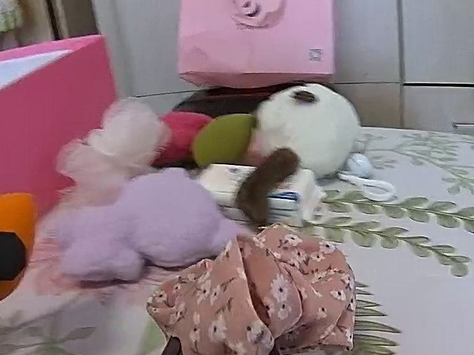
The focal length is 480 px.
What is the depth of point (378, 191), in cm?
33.7
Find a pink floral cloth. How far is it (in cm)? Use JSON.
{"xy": [256, 300], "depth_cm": 12.5}
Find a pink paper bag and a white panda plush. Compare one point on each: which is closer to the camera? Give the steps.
Pink paper bag: pixel (256, 17), depth ≈ 87.2 cm
White panda plush: pixel (307, 126), depth ≈ 32.3 cm
Comparison: 32.3 < 87.2
Answer: white panda plush
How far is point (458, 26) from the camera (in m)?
0.886
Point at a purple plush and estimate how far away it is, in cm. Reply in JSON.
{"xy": [140, 229], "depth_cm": 27.8}
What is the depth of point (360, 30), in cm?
94.9
